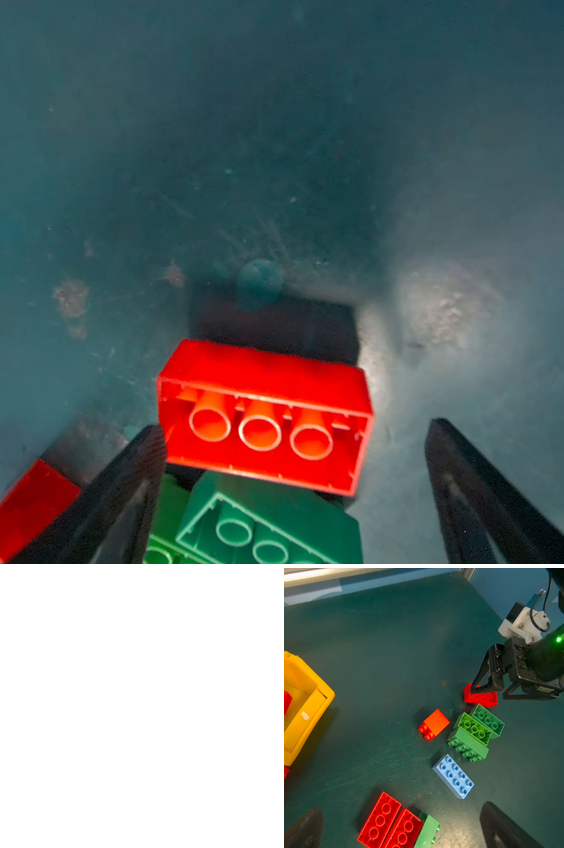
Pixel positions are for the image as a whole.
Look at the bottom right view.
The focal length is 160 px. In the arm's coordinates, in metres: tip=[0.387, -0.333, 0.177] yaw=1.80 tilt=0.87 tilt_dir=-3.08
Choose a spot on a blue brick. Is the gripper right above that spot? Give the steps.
Blue brick: at (453, 776)
Where the gripper would land: (378, 792)
Offset right in the picture ≈ 0.119 m
Offset up in the picture ≈ 0.022 m
Picture right, in the arm's axes = (cos(yaw), sin(yaw)) = (cos(1.80), sin(1.80)) = (-0.227, 0.974)
Picture up, in the arm's axes = (-sin(yaw), cos(yaw)) = (-0.974, -0.227)
Move = offset right × picture right + offset up × picture up = 0.119 × (-0.227, 0.974) + 0.022 × (-0.974, -0.227) = (-0.048, 0.111) m
Target = tip + move = (0.387, -0.333) + (-0.048, 0.111) = (0.339, -0.222) m
Length of the move = √((-0.048)² + 0.111²) = 0.121 m
Lined up (within 0.02 m)? 0.121 ≥ 0.02, so no
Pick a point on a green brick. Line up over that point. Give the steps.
Green brick: at (429, 833)
Where the gripper would land: (378, 792)
Offset right in the picture ≈ 0.068 m
Offset up in the picture ≈ -0.047 m
Picture right, in the arm's axes = (cos(yaw), sin(yaw)) = (cos(1.80), sin(1.80)) = (-0.227, 0.974)
Picture up, in the arm's axes = (-sin(yaw), cos(yaw)) = (-0.974, -0.227)
Move = offset right × picture right + offset up × picture up = 0.068 × (-0.227, 0.974) + (-0.047) × (-0.974, -0.227) = (0.030, 0.077) m
Target = tip + move = (0.387, -0.333) + (0.030, 0.077) = (0.417, -0.256) m
Length of the move = √(0.030² + 0.077²) = 0.083 m
Lined up to begin with (within 0.02 m)? 0.083 ≥ 0.02, so no
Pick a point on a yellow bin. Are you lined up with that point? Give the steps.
Yellow bin: at (314, 708)
Where the gripper would land: (378, 792)
Offset right in the picture ≈ -0.098 m
Offset up in the picture ≈ 0.103 m
Picture right, in the arm's axes = (cos(yaw), sin(yaw)) = (cos(1.80), sin(1.80)) = (-0.227, 0.974)
Picture up, in the arm's axes = (-sin(yaw), cos(yaw)) = (-0.974, -0.227)
Move = offset right × picture right + offset up × picture up = -0.098 × (-0.227, 0.974) + 0.103 × (-0.974, -0.227) = (-0.078, -0.119) m
Target = tip + move = (0.387, -0.333) + (-0.078, -0.119) = (0.309, -0.452) m
Length of the move = √((-0.078)² + (-0.119)²) = 0.142 m
Lined up (within 0.02 m)? 0.142 ≥ 0.02, so no
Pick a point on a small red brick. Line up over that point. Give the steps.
Small red brick: at (434, 724)
Where the gripper would land: (378, 792)
Offset right in the picture ≈ 0.086 m
Offset up in the picture ≈ 0.097 m
Picture right, in the arm's axes = (cos(yaw), sin(yaw)) = (cos(1.80), sin(1.80)) = (-0.227, 0.974)
Picture up, in the arm's axes = (-sin(yaw), cos(yaw)) = (-0.974, -0.227)
Move = offset right × picture right + offset up × picture up = 0.086 × (-0.227, 0.974) + 0.097 × (-0.974, -0.227) = (-0.114, 0.062) m
Target = tip + move = (0.387, -0.333) + (-0.114, 0.062) = (0.273, -0.271) m
Length of the move = √((-0.114)² + 0.062²) = 0.130 m
Lined up to begin with (within 0.02 m)? 0.130 ≥ 0.02, so no
